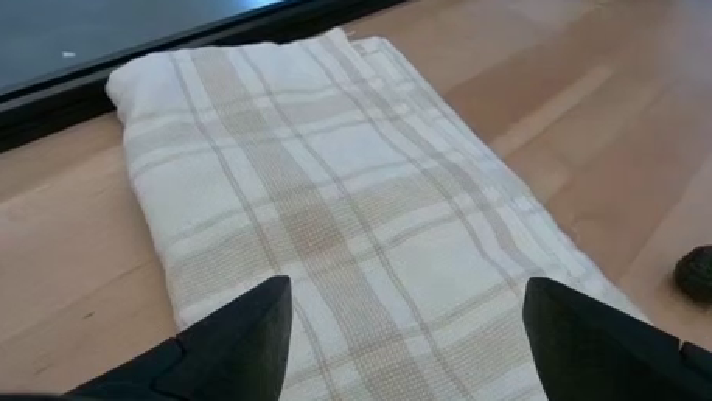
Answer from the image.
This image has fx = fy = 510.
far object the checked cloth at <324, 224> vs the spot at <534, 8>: The spot at <534, 8>.
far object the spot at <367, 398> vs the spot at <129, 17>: The spot at <129, 17>.
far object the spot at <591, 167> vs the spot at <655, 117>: The spot at <655, 117>.
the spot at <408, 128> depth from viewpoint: 259 millimetres.
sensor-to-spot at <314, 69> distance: 287 millimetres.
